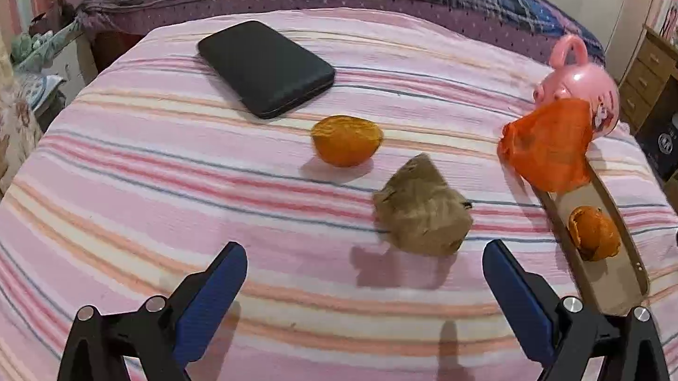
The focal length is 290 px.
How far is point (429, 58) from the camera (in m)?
0.276
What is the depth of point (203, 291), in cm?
7.4
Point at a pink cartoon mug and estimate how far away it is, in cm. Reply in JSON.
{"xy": [580, 91], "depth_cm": 18.8}
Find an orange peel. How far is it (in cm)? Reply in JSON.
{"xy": [346, 140], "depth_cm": 16.8}
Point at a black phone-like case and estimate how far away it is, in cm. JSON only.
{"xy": [265, 75], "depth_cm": 22.1}
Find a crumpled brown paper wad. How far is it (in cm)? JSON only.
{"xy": [421, 210], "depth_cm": 12.3}
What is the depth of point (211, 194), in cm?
15.3
